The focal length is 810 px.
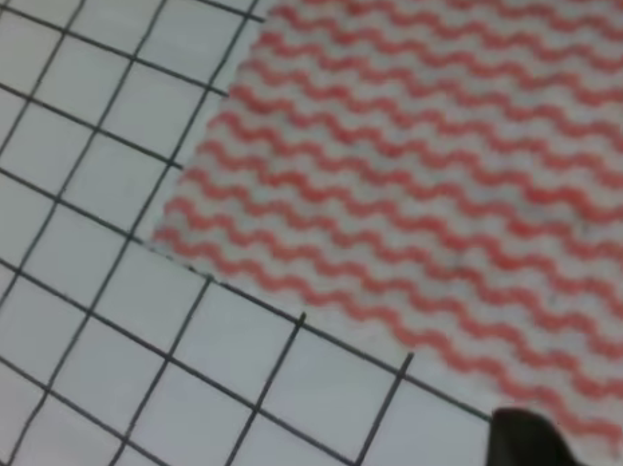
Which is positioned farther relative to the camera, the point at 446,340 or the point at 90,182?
the point at 90,182

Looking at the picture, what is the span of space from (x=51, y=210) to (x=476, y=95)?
20.0cm

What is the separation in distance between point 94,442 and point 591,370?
0.20m

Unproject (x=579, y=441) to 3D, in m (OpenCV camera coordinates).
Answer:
(0.093, 0.073, 0.290)

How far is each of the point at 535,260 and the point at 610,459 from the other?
74 mm

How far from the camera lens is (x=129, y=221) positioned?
0.37 m

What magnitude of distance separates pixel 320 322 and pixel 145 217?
97 mm

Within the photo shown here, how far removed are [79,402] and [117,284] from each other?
54 millimetres

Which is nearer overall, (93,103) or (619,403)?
(619,403)

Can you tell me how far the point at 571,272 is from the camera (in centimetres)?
30.2

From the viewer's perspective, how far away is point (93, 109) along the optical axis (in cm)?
38.6

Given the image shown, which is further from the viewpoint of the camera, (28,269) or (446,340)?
(28,269)

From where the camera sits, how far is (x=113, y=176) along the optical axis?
14.75 inches

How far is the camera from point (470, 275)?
1.025 ft

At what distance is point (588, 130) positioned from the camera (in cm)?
31.1

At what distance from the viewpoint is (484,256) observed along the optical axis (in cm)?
31.3

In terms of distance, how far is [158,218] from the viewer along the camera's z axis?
362mm

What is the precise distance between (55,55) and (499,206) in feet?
0.75

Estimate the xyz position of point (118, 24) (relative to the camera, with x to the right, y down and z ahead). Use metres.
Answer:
(-0.093, -0.100, 0.393)

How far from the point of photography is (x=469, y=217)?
1.043ft

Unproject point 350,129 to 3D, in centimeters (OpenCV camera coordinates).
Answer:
(1.6, -4.3, 34.1)
